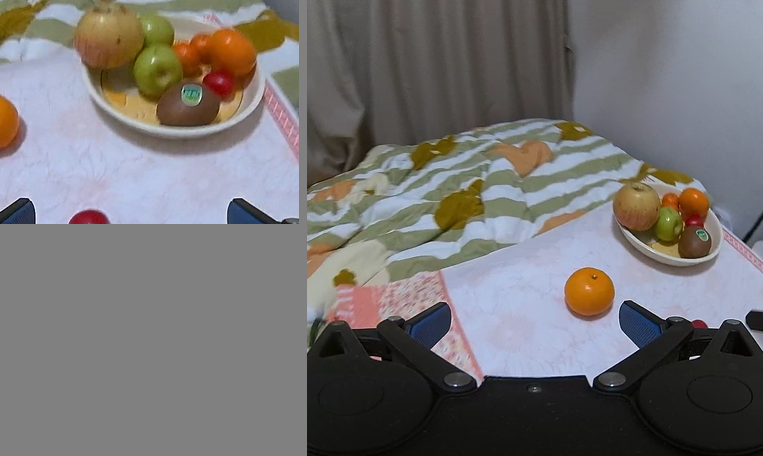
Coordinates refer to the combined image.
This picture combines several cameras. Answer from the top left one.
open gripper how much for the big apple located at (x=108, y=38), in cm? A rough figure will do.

About 7 cm.

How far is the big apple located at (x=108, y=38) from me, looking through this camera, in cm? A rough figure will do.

About 32 cm.

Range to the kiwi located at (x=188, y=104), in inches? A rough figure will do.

About 12 in.

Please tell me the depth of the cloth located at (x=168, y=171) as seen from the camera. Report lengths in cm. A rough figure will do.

About 31 cm.

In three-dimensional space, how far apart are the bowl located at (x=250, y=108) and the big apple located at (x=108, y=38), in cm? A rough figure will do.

About 16 cm.

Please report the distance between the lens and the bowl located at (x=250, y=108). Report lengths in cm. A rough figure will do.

About 31 cm.

